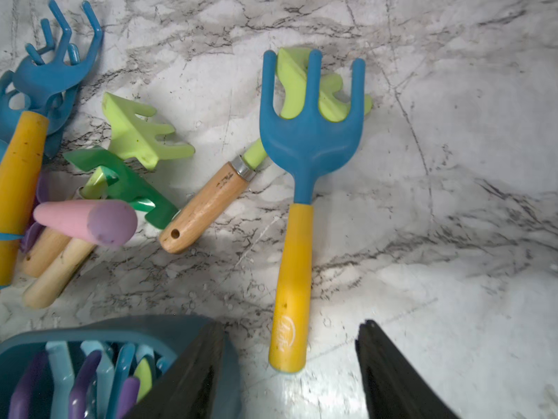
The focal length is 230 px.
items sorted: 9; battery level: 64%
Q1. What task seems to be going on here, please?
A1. Picking up small garden tools

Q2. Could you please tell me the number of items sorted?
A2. 9 items

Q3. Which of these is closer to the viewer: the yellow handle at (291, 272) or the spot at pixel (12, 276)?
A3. yellow handle at (291, 272)

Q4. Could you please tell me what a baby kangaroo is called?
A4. A baby kangaroo is called a joey.

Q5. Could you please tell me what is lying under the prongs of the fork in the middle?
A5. A light green tool with a wooden handle

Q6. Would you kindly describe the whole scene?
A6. Several colourful toy-like garden tools lie on a marble-patterned surface, including a blue fork with a yellow handle in the middle. A teal container holding more colourful items is at the lower left, and two dark gripper fingers reach in from the bottom.

